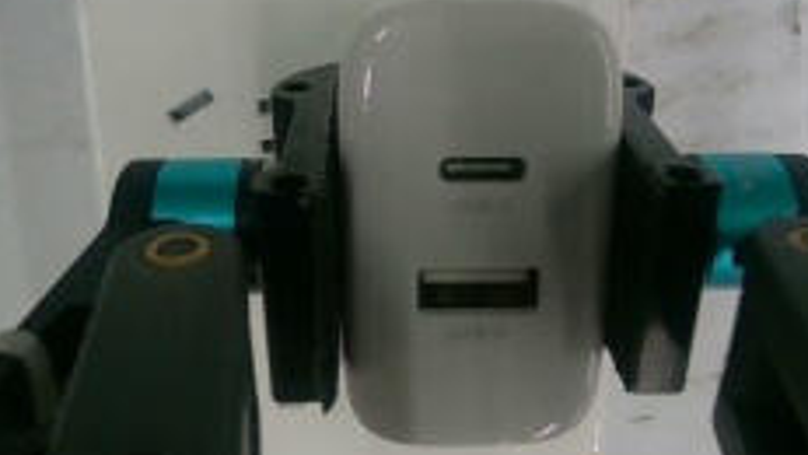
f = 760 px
What's the biggest dimension of the white charger? Give it in m. 0.055 m.
What distance is the white charger from the camera at? Give it in m. 0.089 m.
Tell me if the white charger would slide into a 0.02 m opening without touching the sides. No.
